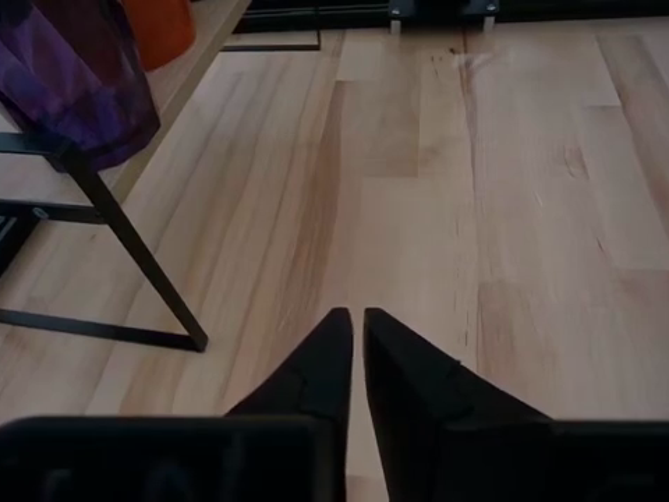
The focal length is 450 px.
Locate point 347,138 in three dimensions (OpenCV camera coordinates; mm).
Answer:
(13, -109, 439)

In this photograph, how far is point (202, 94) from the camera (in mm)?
518

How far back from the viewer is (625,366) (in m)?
0.279

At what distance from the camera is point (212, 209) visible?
0.397 m

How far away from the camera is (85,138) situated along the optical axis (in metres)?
0.199

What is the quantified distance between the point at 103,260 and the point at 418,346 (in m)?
0.358

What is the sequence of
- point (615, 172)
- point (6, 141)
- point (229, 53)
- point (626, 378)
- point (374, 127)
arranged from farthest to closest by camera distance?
point (229, 53), point (374, 127), point (615, 172), point (626, 378), point (6, 141)

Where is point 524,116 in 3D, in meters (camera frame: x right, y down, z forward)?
(0.182, -0.129, 0.436)

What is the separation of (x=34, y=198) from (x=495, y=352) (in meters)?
0.273

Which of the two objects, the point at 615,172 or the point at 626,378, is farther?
the point at 615,172

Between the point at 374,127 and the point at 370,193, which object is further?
the point at 374,127

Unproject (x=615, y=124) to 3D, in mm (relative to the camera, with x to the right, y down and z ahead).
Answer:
(256, -115, 416)

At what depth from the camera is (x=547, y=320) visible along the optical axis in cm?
30.3

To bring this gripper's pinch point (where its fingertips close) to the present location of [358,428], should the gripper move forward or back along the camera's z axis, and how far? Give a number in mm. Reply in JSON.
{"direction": "forward", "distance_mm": 159}

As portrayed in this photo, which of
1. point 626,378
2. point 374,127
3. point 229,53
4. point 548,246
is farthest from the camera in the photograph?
point 229,53

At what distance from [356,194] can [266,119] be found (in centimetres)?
15.0

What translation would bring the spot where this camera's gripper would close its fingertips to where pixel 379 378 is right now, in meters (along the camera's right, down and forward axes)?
(0.002, 0.005, -0.022)

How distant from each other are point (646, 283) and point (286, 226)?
0.266m

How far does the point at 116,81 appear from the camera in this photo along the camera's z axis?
0.198 m

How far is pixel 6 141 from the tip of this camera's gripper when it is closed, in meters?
0.170

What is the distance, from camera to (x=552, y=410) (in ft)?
0.875

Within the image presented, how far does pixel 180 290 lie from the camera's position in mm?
345

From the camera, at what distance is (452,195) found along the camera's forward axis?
0.380 m

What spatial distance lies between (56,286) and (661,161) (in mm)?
512

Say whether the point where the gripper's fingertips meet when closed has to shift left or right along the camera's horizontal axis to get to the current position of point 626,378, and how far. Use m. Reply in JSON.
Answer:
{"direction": "right", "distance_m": 0.170}

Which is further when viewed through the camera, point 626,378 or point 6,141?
point 626,378

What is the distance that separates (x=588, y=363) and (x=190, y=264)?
29.2 centimetres
